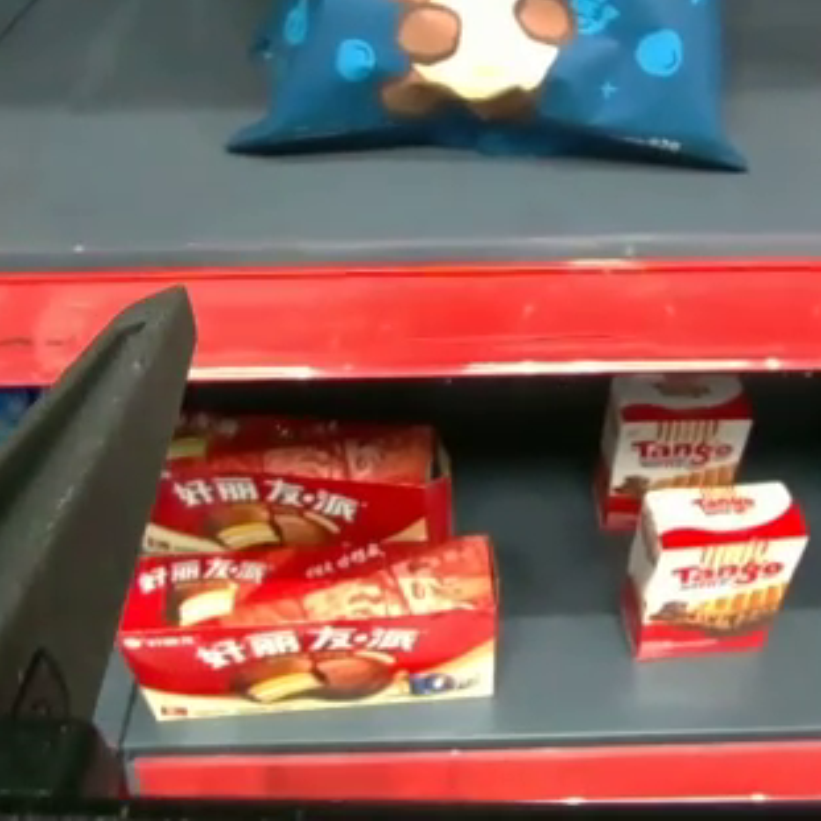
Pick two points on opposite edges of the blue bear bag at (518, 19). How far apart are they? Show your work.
Actual size: about 17.6 cm
Edges: (270, 19), (719, 19)
Size in pixels = 719 - 270 = 449 px
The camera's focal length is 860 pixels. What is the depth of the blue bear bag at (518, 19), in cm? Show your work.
Depth = focal length * actual size / size in pixels = 860 * 17.6 / 449 = 33.7 cm
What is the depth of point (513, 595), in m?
0.666
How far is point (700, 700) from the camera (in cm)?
61.1
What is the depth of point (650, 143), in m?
0.334
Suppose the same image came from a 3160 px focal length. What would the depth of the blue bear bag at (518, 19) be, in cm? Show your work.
Depth = focal length * actual size / size in pixels = 3160 * 17.6 / 449 = 123.9 cm
